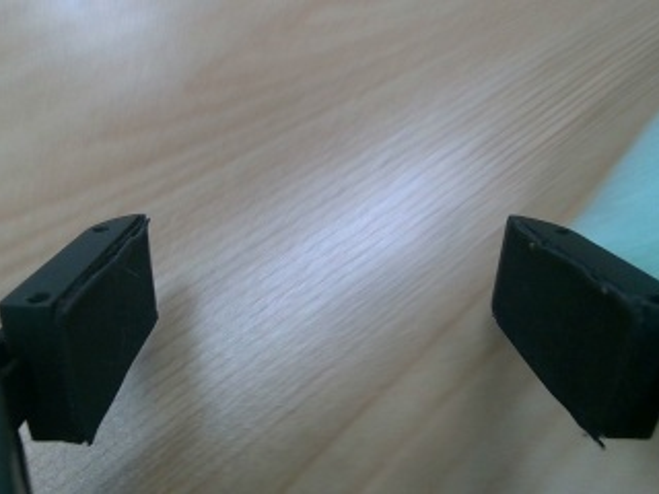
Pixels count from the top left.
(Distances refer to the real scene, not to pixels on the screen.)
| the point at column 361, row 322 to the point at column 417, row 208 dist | 0.037 m. |
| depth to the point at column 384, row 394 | 0.107 m. |
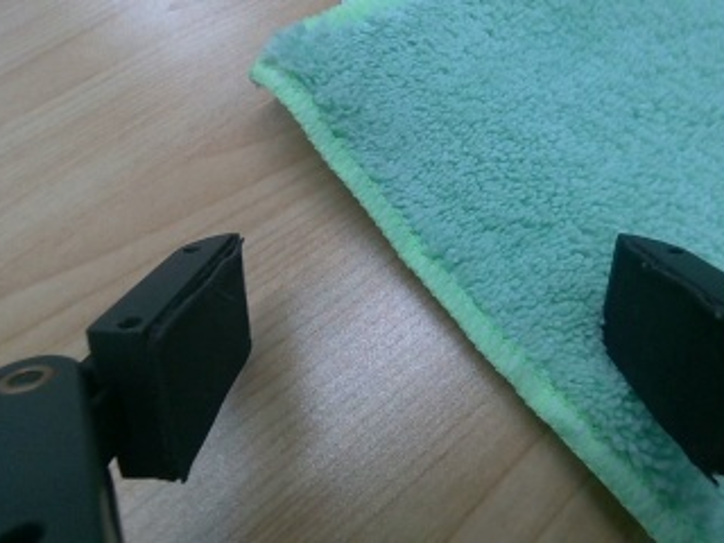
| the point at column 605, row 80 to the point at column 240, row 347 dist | 0.106 m. |
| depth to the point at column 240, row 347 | 0.097 m. |
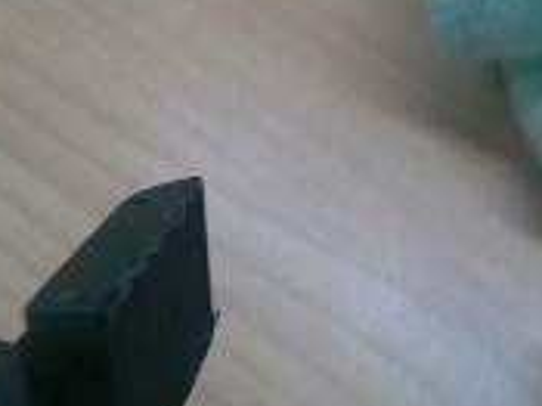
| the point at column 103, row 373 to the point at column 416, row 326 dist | 0.085 m. |
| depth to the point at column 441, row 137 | 0.161 m. |
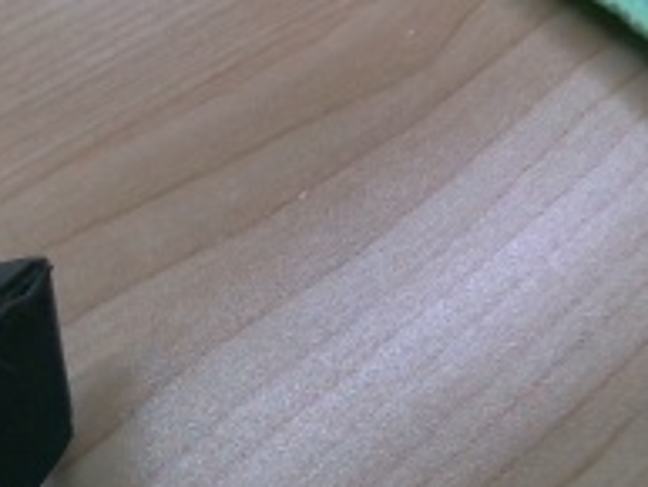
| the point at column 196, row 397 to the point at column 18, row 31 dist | 0.079 m. |
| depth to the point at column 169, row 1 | 0.142 m. |
